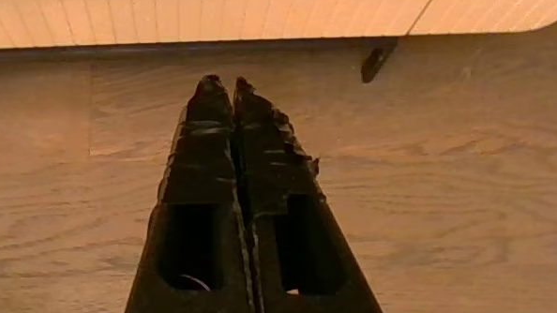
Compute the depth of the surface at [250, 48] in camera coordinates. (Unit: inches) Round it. 29
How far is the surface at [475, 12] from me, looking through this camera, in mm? 650
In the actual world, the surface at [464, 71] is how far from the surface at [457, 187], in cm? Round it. 15
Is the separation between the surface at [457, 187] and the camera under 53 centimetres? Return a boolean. false
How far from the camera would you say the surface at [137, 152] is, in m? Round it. 0.68
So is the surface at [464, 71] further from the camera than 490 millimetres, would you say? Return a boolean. true
